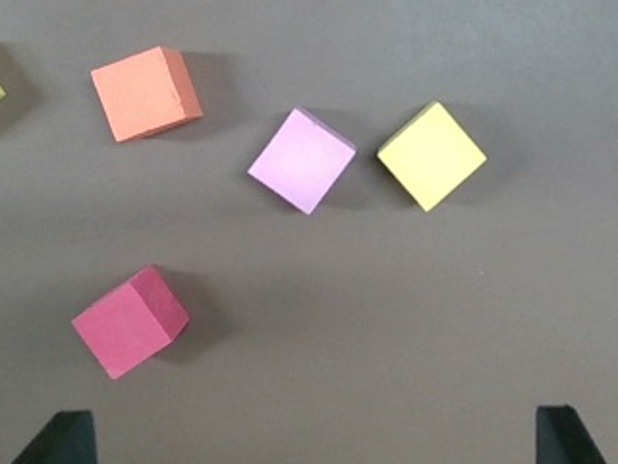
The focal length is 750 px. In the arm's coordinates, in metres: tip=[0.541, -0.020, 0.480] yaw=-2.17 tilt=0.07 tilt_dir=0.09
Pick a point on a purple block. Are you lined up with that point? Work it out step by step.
Purple block: pixel (300, 163)
Going straight down, the gripper lands at: (373, 174)
Offset right in the picture ≈ -0.057 m
Offset up in the picture ≈ 0.016 m
Picture right, in the arm's axes = (cos(yaw), sin(yaw)) = (cos(-2.17), sin(-2.17)) = (-0.564, -0.826)
Picture up, in the arm's axes = (-sin(yaw), cos(yaw)) = (0.826, -0.564)
Move = offset right × picture right + offset up × picture up = -0.057 × (-0.564, -0.826) + 0.016 × (0.826, -0.564) = (0.045, 0.038) m
New position = tip + move = (0.541, -0.020) + (0.045, 0.038) = (0.586, 0.018) m
Length of the move = √(0.045² + 0.038²) = 0.059 m
Lined up (within 0.02 m)? 0.059 ≥ 0.02, so no
